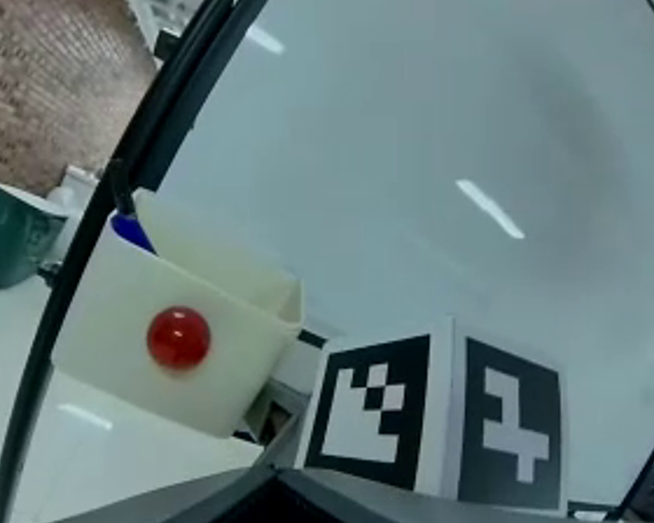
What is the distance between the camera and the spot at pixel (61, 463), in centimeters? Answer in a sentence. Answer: In this image, the depth of the spot at pixel (61, 463) is roughly 90.8 centimeters.
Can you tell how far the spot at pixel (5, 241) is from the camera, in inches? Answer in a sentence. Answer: Relative to the camera, the spot at pixel (5, 241) sits at a depth of 59.1 inches.
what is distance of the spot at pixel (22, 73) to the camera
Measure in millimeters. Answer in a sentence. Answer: Along the camera's viewing axis, the spot at pixel (22, 73) is 1735 millimeters out.
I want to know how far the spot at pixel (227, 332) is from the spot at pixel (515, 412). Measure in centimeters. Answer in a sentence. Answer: The distance of the spot at pixel (227, 332) from the spot at pixel (515, 412) is about 13.5 centimeters.
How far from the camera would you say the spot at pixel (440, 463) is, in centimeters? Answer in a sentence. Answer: The distance from the camera to the spot at pixel (440, 463) is 9.7 centimeters.
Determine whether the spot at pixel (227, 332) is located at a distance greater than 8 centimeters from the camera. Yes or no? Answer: Yes.
